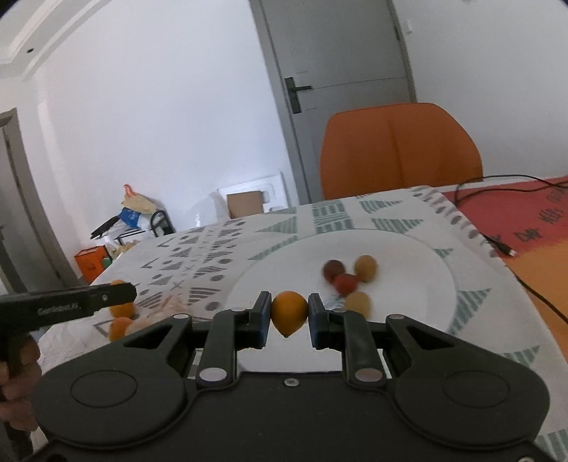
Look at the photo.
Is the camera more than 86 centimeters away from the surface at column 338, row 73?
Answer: Yes.
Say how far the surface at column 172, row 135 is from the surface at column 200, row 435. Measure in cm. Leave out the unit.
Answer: 188.8
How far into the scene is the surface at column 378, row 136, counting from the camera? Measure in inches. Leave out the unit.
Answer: 26.7
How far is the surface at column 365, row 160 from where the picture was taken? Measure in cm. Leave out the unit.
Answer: 67.4
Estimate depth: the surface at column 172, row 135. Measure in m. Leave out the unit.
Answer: 1.588
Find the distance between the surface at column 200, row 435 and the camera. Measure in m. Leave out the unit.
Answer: 0.037
